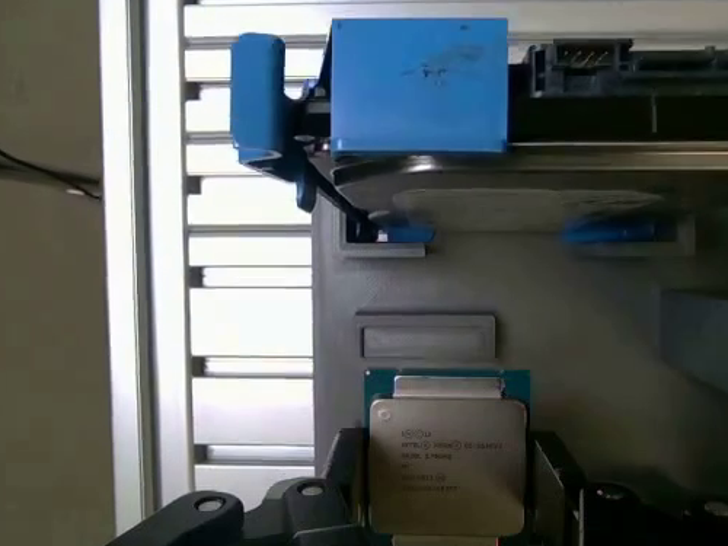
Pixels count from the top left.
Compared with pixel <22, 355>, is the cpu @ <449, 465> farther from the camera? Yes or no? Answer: no
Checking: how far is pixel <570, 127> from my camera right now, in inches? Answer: 3.3 in.
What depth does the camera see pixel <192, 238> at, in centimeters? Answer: It's 24.9 cm away.
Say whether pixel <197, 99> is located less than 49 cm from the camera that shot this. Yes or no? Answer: yes
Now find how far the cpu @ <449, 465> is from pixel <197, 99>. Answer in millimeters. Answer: Best guess: 186 mm.
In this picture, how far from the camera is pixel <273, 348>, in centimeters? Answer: It's about 24.7 cm away.
